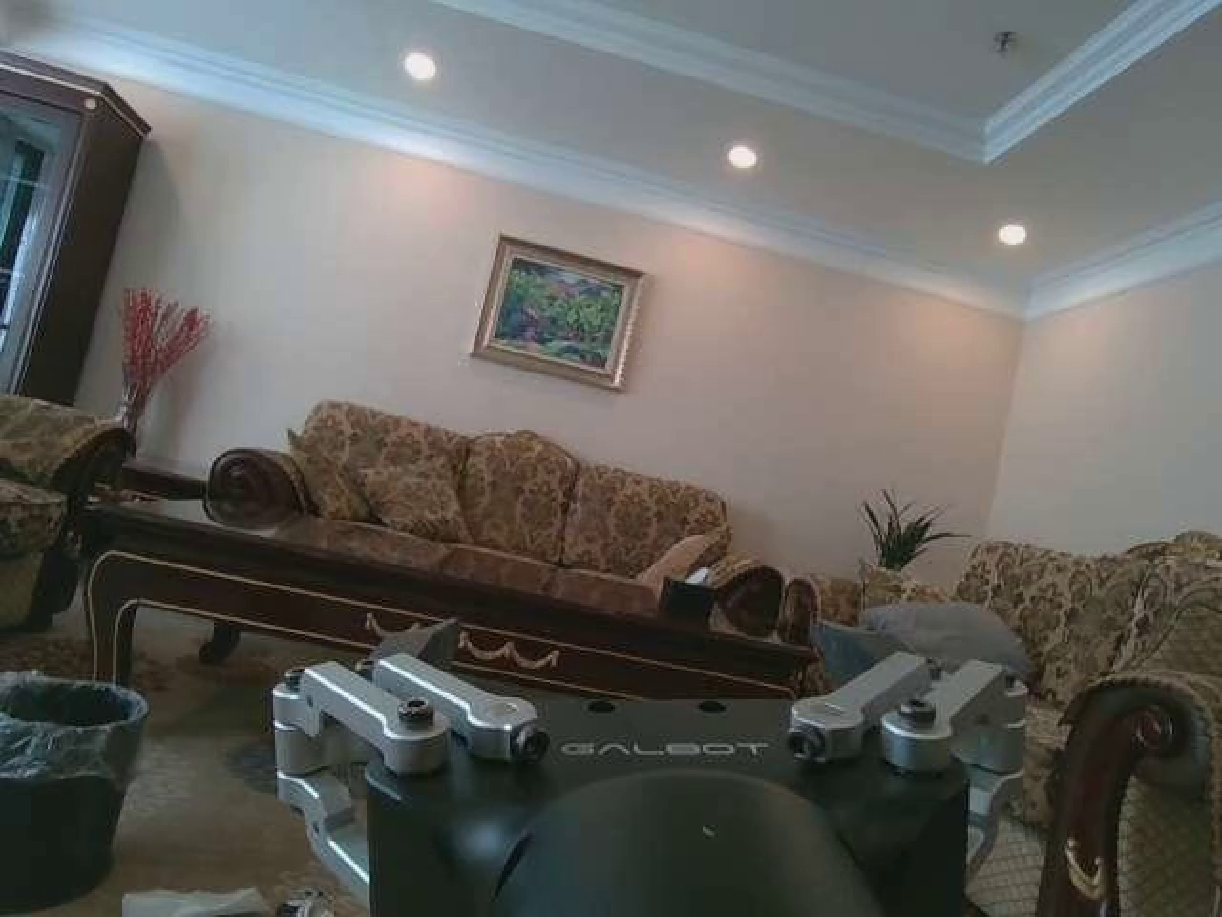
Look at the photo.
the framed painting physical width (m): 0.772
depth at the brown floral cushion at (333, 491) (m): 2.998
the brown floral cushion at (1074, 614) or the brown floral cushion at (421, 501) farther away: brown floral cushion at (421, 501)
